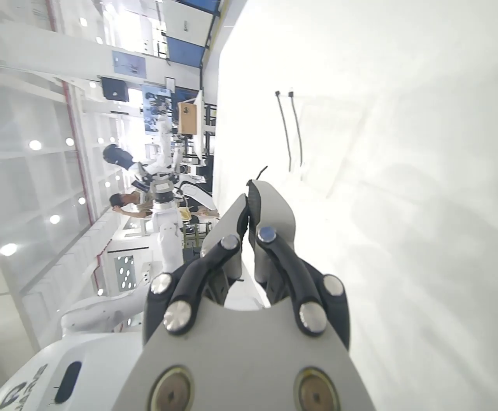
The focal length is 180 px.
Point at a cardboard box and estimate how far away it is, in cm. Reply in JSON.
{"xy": [187, 111], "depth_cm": 171.2}
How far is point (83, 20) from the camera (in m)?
3.35
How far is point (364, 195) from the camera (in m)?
0.14
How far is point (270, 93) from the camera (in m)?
0.29
